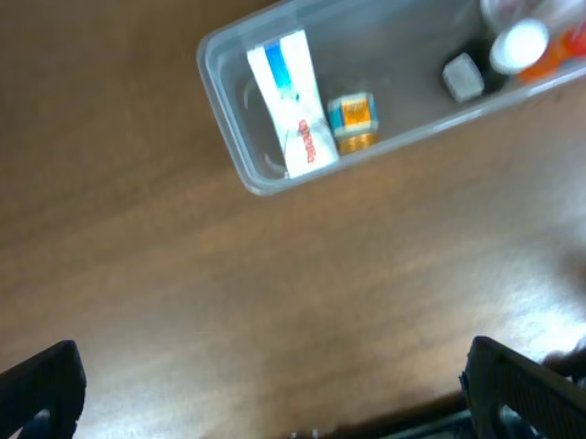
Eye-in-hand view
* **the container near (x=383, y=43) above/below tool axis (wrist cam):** 58 millimetres up.
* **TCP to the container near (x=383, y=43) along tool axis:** 364 millimetres.
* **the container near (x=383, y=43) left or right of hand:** Right.
